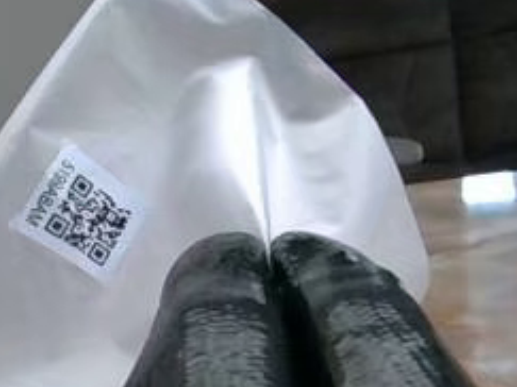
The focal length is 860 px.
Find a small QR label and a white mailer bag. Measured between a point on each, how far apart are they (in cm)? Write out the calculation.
Small QR label: at (81, 213), depth ≈ 12.6 cm
White mailer bag: at (179, 122), depth ≈ 13.5 cm
Offset across the image ≈ 2.1 cm
Depth offset = 13.5 - 12.6 = 0.9 cm
Total distance = √(offset across the image² + depth offset²) = √(2.1² + 0.9²) = 2.3 cm
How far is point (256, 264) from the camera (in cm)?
9.0
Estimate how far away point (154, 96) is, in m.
0.14
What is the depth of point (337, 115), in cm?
14.3
